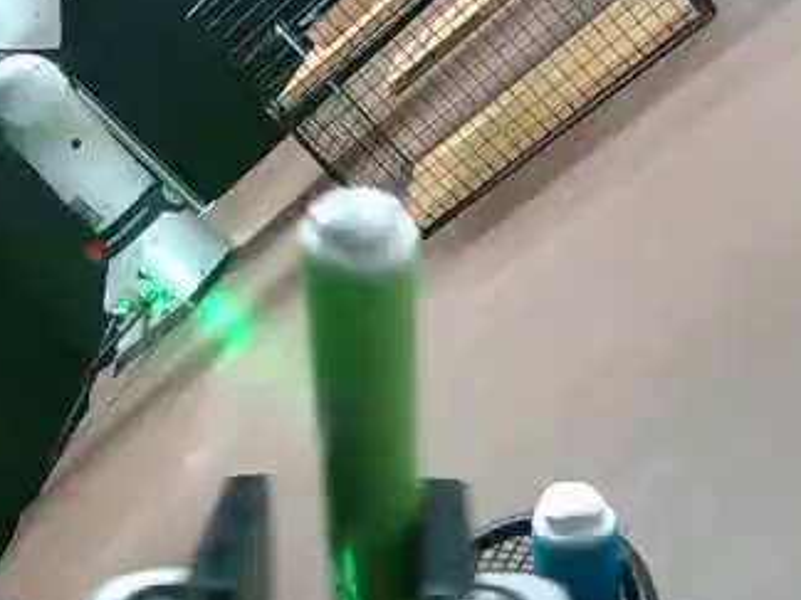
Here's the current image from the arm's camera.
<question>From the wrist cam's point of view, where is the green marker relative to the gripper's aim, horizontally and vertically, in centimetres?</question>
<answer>right by 0.4cm and up by 5.1cm</answer>
